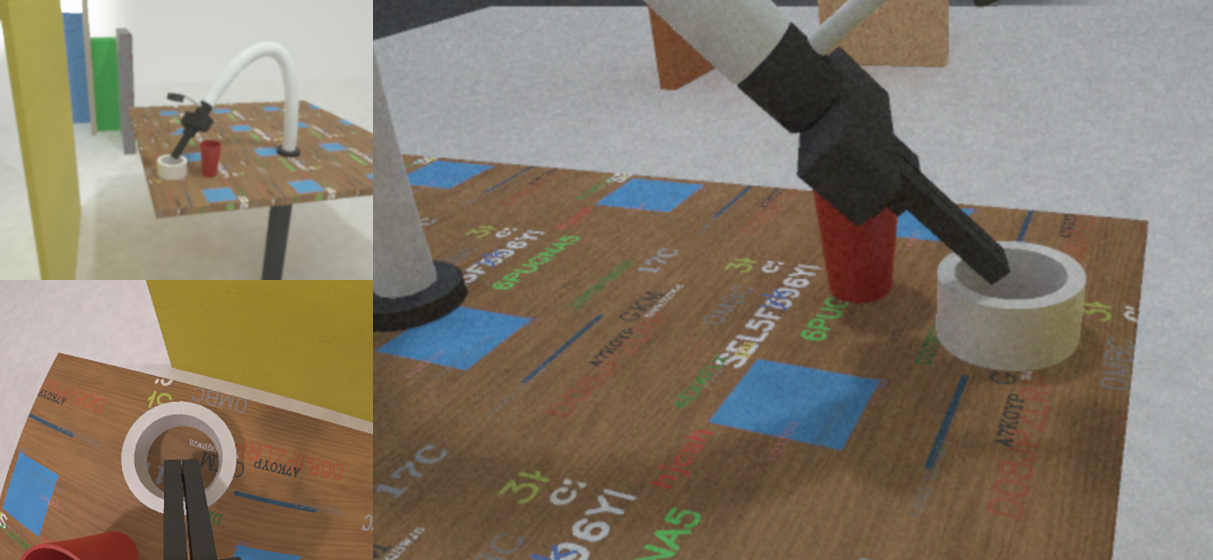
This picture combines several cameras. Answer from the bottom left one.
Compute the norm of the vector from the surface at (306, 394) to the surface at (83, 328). 1122 mm
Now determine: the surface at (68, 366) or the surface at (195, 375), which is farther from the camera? The surface at (195, 375)
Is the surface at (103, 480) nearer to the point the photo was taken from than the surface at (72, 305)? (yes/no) Yes
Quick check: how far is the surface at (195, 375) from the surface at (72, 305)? 873 mm
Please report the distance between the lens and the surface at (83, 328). 1070 mm
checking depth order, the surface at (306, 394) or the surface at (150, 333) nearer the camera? The surface at (306, 394)
